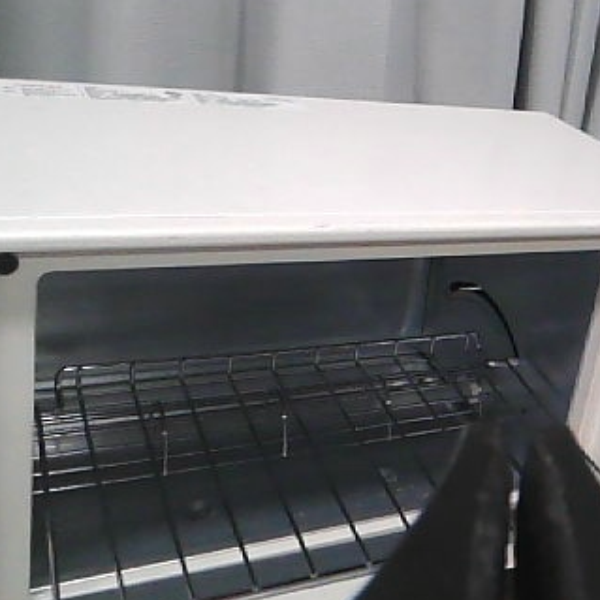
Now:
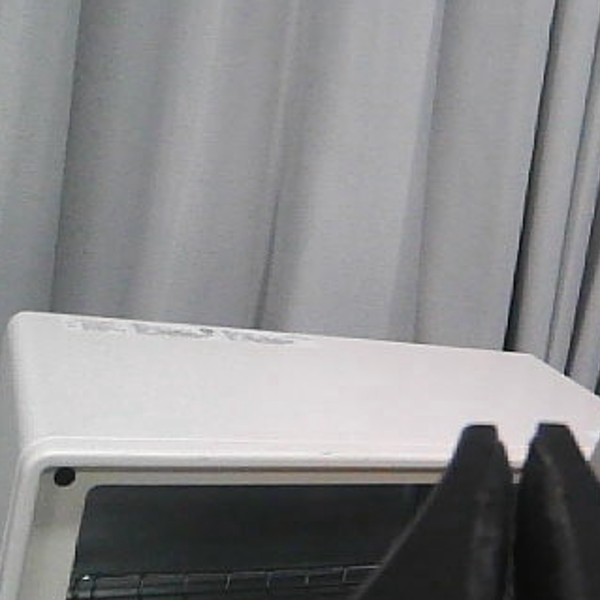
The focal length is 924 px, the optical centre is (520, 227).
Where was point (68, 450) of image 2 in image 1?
[4, 233]
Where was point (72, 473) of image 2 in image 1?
[14, 258]
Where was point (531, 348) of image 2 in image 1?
[544, 109]
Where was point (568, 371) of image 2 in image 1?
[583, 133]
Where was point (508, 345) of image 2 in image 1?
[519, 108]
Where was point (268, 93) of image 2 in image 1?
out of view
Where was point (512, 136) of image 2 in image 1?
out of view
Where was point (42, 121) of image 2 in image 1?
out of view
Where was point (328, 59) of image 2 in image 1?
out of view
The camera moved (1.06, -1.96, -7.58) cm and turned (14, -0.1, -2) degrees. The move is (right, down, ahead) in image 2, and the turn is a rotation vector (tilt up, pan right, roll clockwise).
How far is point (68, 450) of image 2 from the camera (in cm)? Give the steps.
In image 1: (4, 233)
Lens distortion: too large to triangulate
Depth ≈ 37.2 cm
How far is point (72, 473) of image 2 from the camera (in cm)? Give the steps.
In image 1: (14, 258)
Lens distortion: too large to triangulate
Depth ≈ 37.7 cm
